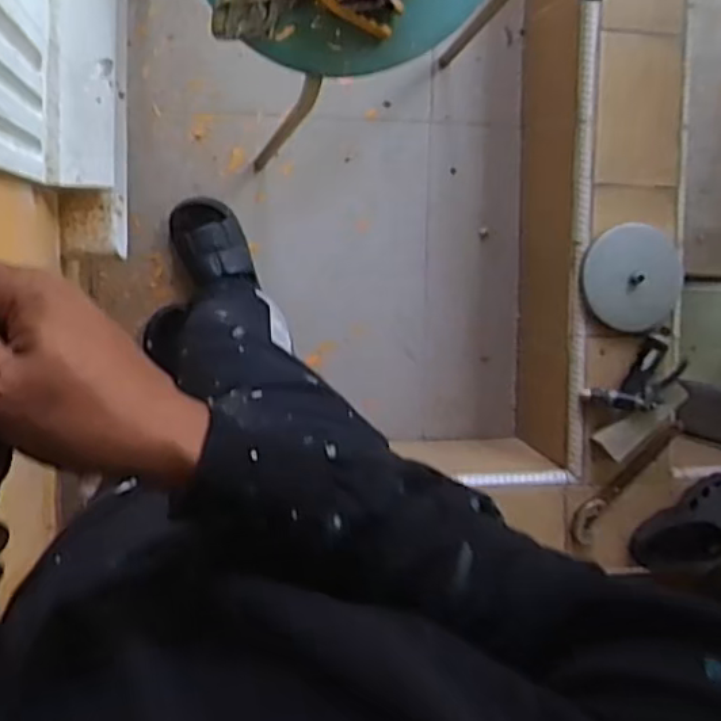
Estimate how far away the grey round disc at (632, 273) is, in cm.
129.1
